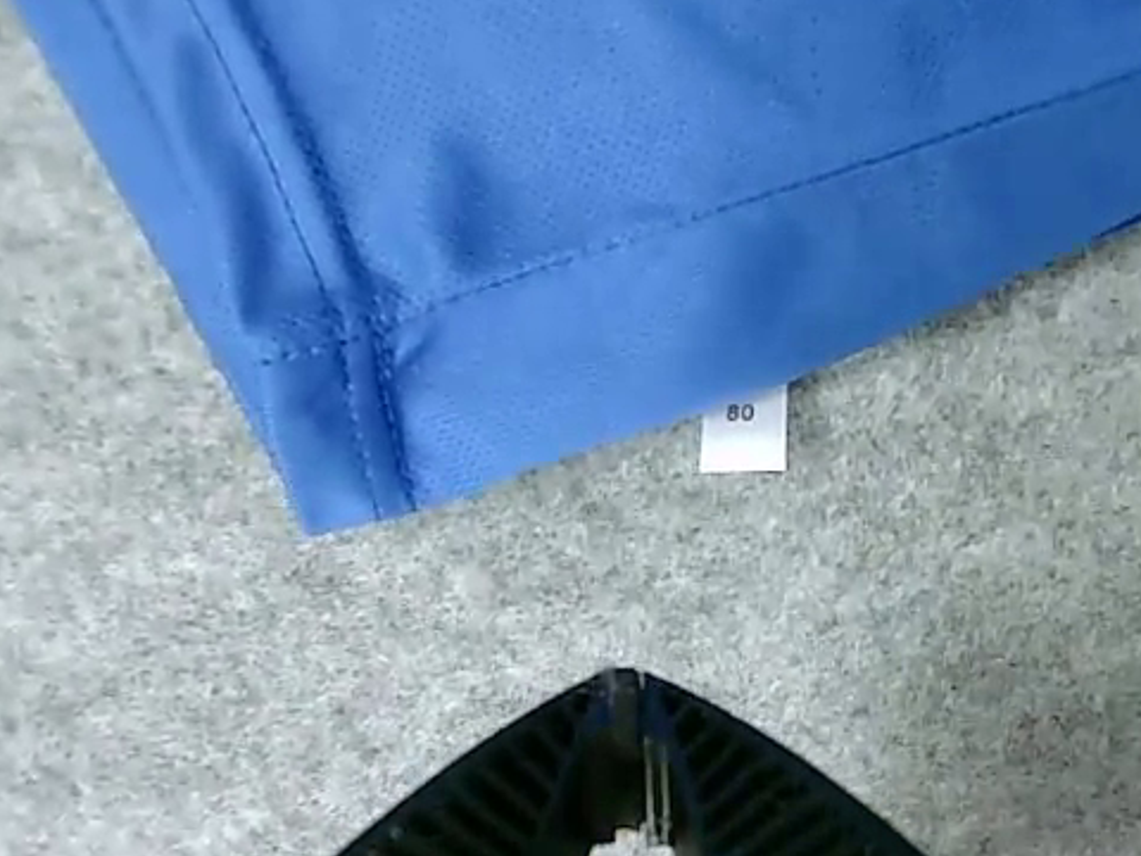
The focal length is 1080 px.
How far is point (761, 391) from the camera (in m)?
0.18
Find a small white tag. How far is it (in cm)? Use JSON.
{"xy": [745, 431], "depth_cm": 17.9}
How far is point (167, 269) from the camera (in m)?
0.17
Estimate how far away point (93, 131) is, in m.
0.16
